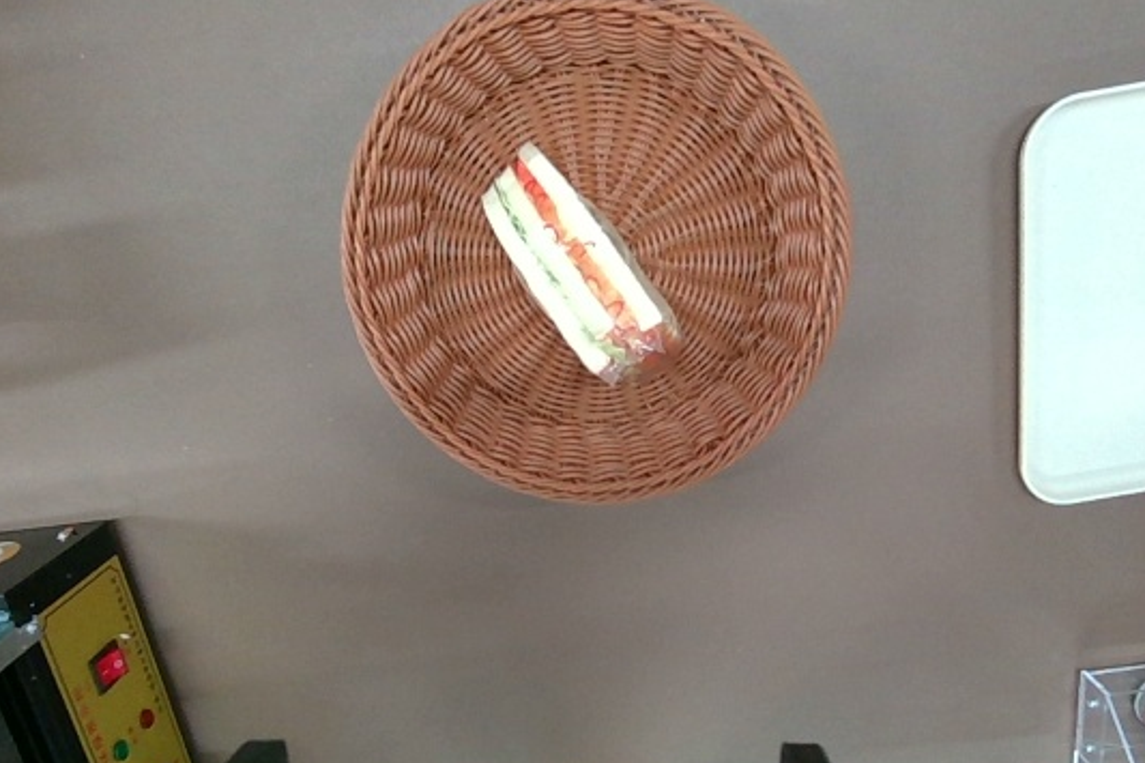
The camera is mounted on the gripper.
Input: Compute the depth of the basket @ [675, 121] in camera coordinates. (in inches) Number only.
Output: 19.3
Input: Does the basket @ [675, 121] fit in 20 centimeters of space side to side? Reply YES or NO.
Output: NO
